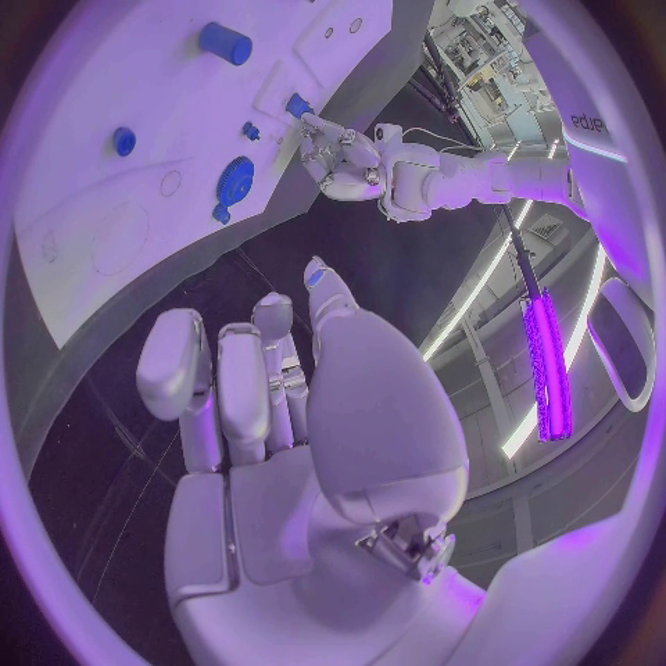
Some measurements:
The photo places the point at (444, 274) at a depth of 47.4 inches.
From the viewpoint of this photo, the point at (251, 204) is 12.3 inches away.
Between the point at (416, 314) and the point at (200, 178), the distance is 54.8 inches.
The straight-line distance between the point at (185, 169) and the point at (344, 262) is 41.7 inches.
The point at (200, 178) sits 6.0 inches from the camera.
The camera is separated from the point at (416, 314) by 50.7 inches.
